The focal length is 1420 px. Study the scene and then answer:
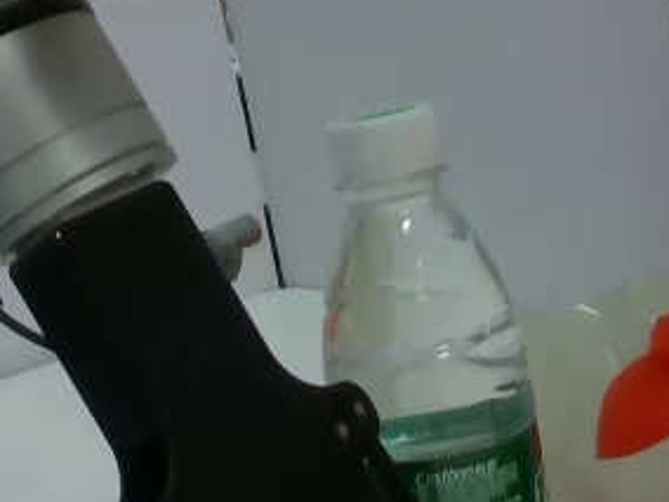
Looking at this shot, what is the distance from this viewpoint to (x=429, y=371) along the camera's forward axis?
1.342 ft

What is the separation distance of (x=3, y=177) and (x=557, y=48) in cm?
51.2

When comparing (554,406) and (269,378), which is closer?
(269,378)

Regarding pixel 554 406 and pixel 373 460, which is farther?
pixel 554 406

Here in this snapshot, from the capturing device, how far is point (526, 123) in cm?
82.2

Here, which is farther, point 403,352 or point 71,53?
point 403,352

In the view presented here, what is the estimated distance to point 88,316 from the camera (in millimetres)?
321

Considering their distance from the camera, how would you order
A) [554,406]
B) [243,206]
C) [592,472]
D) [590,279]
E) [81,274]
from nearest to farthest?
[81,274], [592,472], [554,406], [590,279], [243,206]

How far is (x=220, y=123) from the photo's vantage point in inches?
41.04

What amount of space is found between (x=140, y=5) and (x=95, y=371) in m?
0.707

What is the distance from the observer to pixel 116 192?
32.8 cm

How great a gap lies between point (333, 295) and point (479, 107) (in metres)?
0.443

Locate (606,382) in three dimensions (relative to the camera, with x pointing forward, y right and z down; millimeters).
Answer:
(629, 119, 58)

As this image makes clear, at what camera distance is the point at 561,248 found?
2.714 ft

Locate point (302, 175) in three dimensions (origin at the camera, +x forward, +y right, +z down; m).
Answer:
(1.023, -0.023, -0.054)

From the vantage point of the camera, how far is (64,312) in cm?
32.4

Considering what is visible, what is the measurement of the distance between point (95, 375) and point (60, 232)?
3.4cm

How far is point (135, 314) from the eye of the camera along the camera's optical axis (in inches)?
12.71

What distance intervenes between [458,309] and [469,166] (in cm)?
47.0

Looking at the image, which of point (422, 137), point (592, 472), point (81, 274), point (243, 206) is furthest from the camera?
point (243, 206)

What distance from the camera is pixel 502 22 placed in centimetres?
81.5

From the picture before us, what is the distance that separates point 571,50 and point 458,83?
0.317 ft

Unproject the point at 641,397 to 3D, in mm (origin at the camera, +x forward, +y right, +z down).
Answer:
(532, 113, 54)
